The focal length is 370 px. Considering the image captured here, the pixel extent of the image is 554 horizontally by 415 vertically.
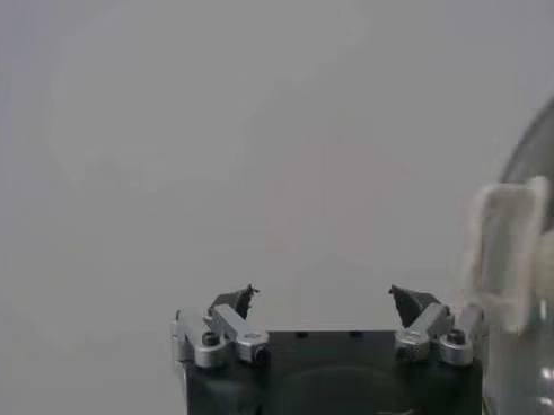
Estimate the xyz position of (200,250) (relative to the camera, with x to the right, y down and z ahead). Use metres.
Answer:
(-0.124, 0.071, 0.616)

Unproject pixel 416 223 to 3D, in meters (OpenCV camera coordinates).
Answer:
(0.224, 0.026, 0.580)

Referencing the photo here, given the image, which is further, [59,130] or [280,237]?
[59,130]

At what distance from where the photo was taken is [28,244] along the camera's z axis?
2.141ft

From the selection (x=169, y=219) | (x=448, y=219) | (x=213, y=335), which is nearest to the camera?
(x=213, y=335)

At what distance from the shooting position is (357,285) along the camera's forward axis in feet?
1.898

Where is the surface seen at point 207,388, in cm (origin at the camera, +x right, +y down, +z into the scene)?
(-2.6, 6.7, 13.8)

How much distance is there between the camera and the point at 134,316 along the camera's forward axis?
61.6 cm

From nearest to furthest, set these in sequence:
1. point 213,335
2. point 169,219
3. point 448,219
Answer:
1. point 213,335
2. point 448,219
3. point 169,219

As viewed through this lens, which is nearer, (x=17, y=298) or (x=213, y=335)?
(x=213, y=335)

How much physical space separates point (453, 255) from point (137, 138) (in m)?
0.558

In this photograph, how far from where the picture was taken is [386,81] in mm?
612

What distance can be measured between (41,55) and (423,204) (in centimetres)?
71.1

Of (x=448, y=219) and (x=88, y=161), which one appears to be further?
(x=88, y=161)

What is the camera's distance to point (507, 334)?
354mm

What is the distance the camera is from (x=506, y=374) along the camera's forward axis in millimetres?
333

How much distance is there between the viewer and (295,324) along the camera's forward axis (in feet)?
1.915

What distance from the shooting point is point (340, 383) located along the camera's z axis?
0.133 metres

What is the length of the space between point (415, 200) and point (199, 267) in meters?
0.367

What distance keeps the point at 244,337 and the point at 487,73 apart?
631mm

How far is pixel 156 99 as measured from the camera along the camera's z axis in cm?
65.6

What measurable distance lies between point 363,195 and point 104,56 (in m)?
0.512

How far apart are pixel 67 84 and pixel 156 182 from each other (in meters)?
0.243
